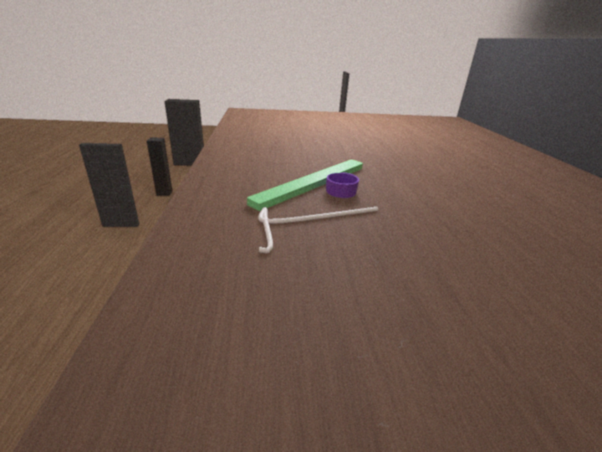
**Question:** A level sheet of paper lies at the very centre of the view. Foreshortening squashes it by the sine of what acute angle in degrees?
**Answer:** 30

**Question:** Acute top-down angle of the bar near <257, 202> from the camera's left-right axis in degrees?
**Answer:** 48

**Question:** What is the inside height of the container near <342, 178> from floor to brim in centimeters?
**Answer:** 2.0

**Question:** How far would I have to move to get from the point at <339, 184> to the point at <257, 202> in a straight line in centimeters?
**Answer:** 14.9

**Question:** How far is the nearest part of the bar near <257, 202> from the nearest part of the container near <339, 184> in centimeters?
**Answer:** 1.3

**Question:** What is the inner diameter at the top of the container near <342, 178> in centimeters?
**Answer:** 5.3

